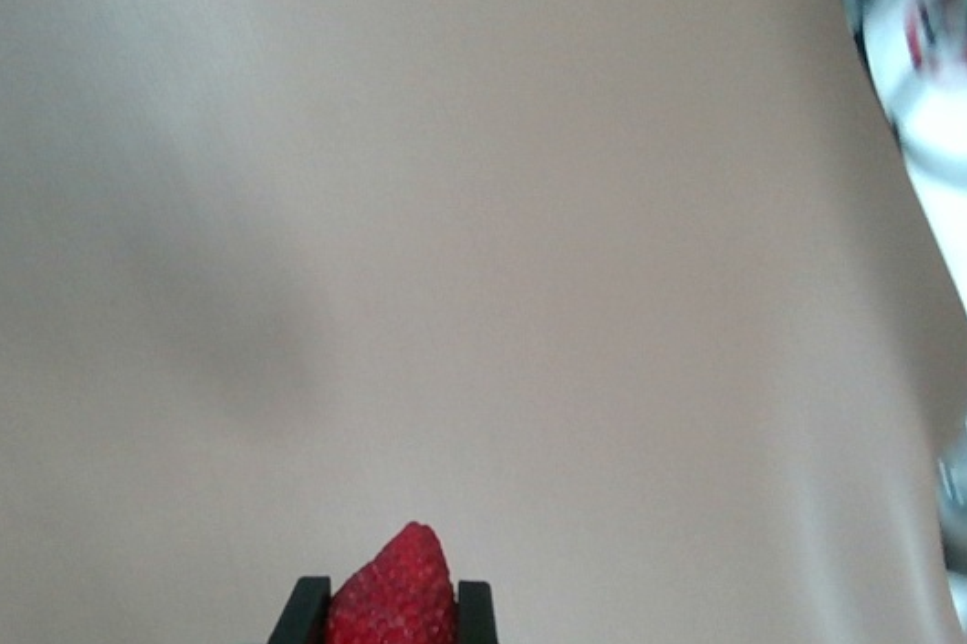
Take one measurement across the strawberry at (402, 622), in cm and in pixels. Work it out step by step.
Real size ≈ 2.6 cm
Endpoints: (326, 622), (457, 622)
Size in the image = 457 - 326 = 131 px
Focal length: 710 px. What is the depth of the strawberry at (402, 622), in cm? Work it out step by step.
Distance from the camera = focal length · real size / size in the image = 710 · 2.6 / 131 = 14.1 cm
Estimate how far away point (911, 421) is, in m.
0.335
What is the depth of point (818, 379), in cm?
32.6
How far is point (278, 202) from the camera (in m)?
0.272
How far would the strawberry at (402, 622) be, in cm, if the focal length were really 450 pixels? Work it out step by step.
Distance from the camera = focal length · real size / size in the image = 450 · 2.6 / 131 = 8.9 cm
